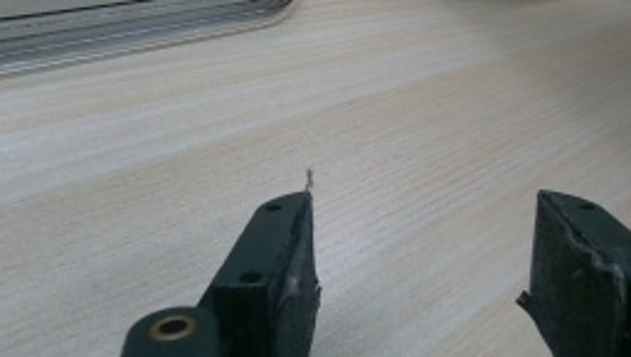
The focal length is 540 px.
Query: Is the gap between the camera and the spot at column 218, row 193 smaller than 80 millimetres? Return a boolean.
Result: False
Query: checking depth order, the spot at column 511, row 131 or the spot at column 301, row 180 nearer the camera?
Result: The spot at column 301, row 180.
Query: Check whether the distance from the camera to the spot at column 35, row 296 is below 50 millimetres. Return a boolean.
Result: False
